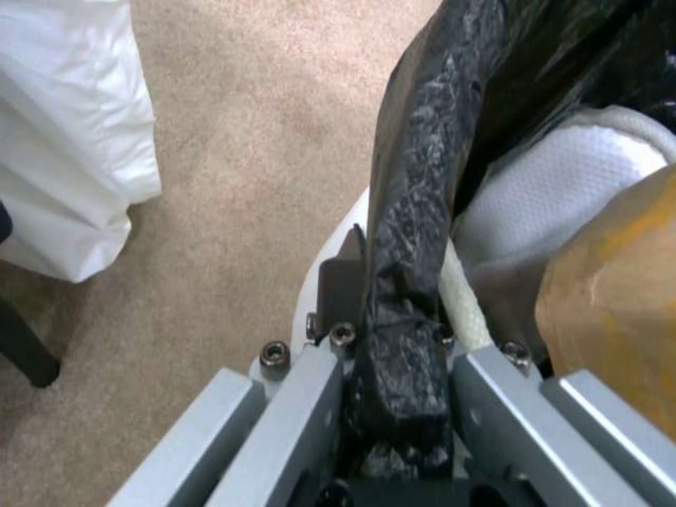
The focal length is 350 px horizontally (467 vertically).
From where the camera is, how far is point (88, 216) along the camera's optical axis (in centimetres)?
35.1

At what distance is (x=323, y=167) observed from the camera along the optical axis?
602 millimetres

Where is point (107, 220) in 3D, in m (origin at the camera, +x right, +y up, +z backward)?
(-0.253, 0.026, -0.377)

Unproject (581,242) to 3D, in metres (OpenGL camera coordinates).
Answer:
(0.093, 0.003, -0.130)

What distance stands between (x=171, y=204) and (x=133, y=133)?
0.220 m

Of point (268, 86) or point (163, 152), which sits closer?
point (163, 152)

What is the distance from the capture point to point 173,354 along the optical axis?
409mm

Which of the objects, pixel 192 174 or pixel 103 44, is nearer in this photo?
pixel 103 44

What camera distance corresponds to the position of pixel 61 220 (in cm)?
33.3

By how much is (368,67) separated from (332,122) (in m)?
0.183

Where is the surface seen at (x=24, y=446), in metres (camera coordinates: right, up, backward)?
(-0.304, -0.142, -0.334)

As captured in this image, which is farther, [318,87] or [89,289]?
[318,87]

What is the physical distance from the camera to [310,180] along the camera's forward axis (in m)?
0.582

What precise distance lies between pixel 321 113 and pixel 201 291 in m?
0.347

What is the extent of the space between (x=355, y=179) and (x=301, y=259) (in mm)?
168

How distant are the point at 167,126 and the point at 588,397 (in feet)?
1.928

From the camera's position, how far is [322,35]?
76.4 cm

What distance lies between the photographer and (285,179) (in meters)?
0.567

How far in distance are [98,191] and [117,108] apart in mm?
133

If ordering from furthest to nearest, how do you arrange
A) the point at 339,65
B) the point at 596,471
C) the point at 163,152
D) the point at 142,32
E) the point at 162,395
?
the point at 339,65, the point at 142,32, the point at 163,152, the point at 162,395, the point at 596,471

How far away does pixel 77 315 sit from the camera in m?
0.394

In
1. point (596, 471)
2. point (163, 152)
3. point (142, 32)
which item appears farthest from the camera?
point (142, 32)

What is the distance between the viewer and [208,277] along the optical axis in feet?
1.512
